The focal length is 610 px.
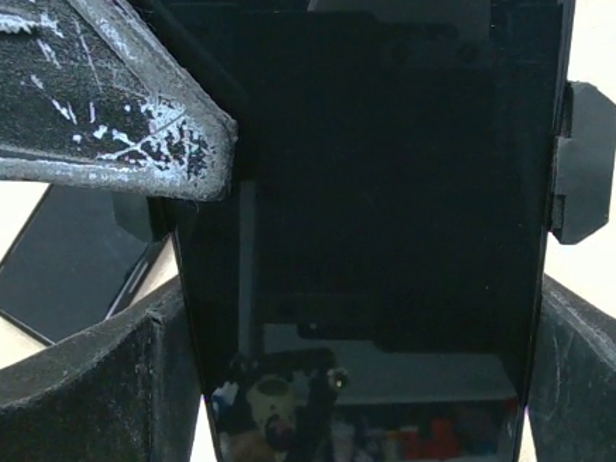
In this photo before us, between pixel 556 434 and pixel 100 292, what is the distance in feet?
0.90

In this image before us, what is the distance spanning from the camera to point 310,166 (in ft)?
0.34

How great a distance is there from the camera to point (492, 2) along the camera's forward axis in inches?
3.50

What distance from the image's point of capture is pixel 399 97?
97mm

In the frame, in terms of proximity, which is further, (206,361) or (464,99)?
(206,361)

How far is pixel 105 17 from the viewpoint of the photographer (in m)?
0.09

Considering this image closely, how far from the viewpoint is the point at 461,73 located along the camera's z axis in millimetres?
94

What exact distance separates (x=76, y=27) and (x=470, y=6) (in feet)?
0.19

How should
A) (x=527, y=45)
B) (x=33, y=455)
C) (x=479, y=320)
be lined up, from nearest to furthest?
(x=33, y=455) < (x=527, y=45) < (x=479, y=320)

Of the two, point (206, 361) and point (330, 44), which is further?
point (206, 361)

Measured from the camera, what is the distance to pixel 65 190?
35.6 cm

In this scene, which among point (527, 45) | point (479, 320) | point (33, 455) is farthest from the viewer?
point (479, 320)

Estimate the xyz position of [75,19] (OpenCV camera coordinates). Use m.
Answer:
(-0.032, -0.030, 0.088)

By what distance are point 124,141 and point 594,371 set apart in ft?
0.26

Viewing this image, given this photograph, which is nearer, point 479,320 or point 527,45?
point 527,45

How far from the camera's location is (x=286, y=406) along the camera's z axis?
12.6 centimetres

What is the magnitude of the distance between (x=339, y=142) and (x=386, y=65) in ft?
0.05

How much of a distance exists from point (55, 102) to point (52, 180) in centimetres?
1.2

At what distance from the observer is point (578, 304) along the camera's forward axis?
0.11m

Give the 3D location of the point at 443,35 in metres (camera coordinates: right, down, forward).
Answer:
(0.021, -0.030, 0.092)

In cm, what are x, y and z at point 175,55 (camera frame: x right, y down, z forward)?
(-2.0, -2.7, 9.7)

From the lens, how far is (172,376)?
0.385ft

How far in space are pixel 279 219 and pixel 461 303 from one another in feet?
0.12
